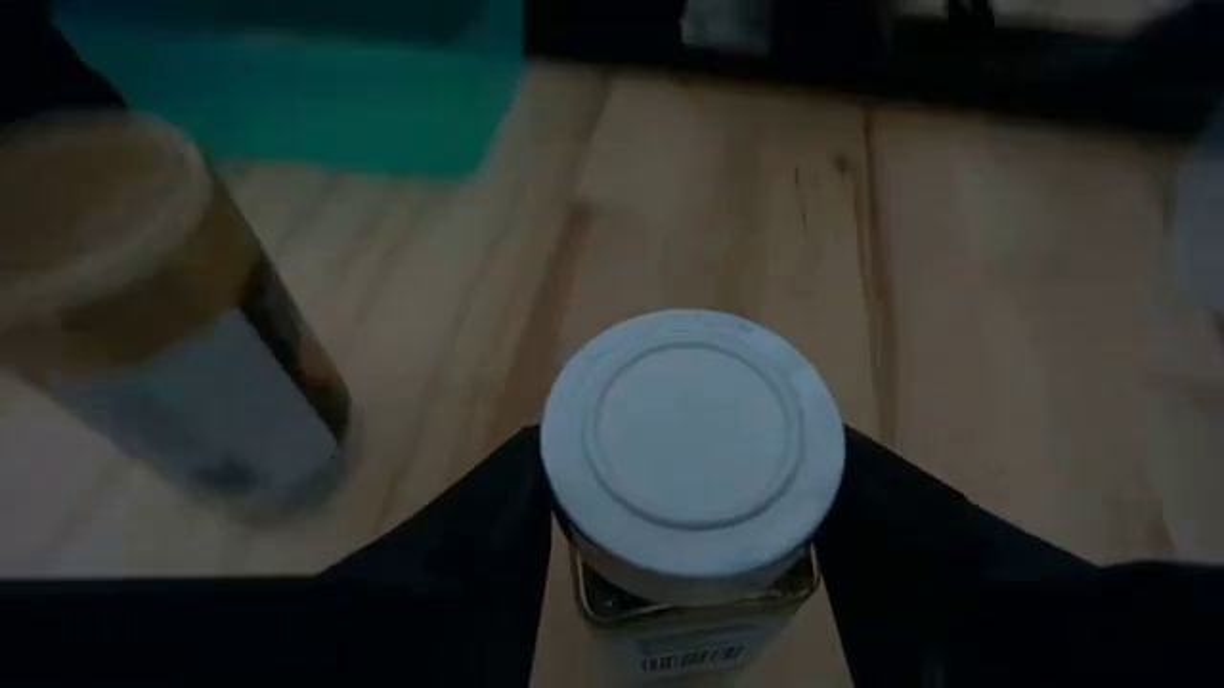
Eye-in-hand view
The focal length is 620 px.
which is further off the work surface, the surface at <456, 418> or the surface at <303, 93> the surface at <303, 93>
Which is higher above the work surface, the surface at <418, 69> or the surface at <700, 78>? the surface at <418, 69>
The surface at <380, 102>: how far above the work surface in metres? 0.040m
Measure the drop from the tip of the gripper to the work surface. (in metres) 0.098m
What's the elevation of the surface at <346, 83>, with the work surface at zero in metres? 0.049m
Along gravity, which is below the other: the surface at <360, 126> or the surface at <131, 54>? the surface at <360, 126>
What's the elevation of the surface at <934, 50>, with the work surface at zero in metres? 0.021m
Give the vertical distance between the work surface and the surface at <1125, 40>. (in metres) 0.036m
